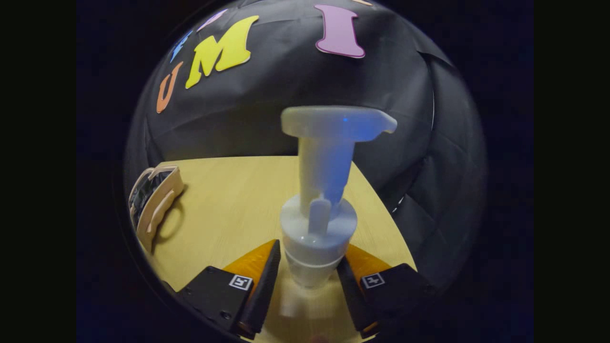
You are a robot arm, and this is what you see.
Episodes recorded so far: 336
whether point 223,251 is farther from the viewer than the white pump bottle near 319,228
yep

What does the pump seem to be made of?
White plastic

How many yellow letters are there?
Just one

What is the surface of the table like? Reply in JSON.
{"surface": "light wood-look tabletop"}

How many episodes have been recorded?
So far, 336 episodes have been recorded.

